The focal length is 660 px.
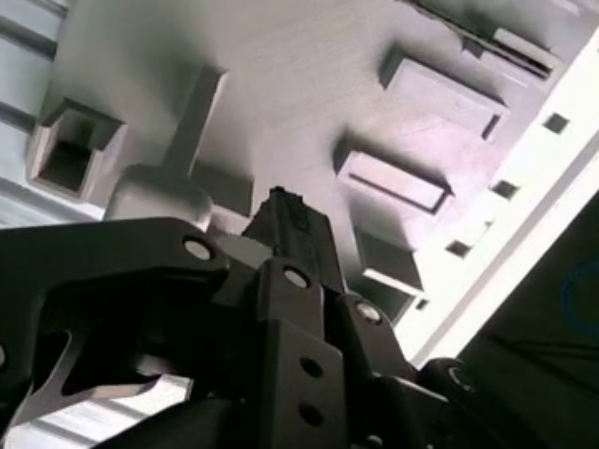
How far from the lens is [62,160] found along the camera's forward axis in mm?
305

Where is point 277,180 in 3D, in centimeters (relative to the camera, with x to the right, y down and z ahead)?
(-1.2, -2.2, 33.6)

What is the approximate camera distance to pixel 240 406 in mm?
91

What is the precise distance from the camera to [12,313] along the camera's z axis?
3.18 inches

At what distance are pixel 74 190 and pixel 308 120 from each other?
0.12 meters

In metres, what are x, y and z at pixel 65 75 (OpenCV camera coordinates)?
(-0.111, -0.071, 0.310)

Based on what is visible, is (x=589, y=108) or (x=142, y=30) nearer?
(x=142, y=30)

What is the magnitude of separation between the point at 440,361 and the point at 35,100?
26.3 centimetres

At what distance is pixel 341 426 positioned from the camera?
87mm

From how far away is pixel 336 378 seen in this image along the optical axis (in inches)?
3.85

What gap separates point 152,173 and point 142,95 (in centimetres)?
13.4

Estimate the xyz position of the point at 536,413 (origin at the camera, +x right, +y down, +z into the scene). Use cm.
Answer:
(52.2, 41.9, 147.4)

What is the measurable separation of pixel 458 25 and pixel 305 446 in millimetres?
259

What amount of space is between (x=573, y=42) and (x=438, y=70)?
62 mm

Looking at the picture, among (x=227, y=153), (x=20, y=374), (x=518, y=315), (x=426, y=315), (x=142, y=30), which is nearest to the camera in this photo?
(x=20, y=374)

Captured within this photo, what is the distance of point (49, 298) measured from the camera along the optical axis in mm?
88

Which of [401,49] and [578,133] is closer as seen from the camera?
[401,49]

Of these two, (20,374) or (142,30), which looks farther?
(142,30)

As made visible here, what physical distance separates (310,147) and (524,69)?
101mm

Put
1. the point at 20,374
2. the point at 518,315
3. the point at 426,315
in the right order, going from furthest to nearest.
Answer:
the point at 518,315
the point at 426,315
the point at 20,374

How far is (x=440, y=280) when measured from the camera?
376mm

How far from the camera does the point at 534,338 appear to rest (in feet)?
4.51

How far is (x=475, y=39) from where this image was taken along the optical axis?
295 millimetres
